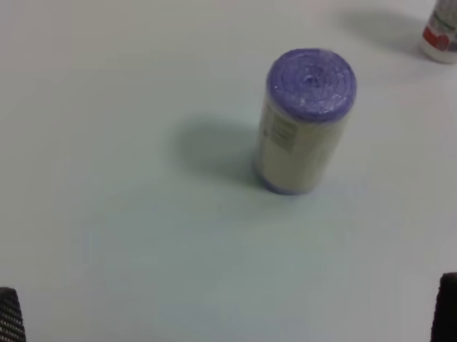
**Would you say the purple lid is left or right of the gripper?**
Right

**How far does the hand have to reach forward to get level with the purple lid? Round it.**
~26cm

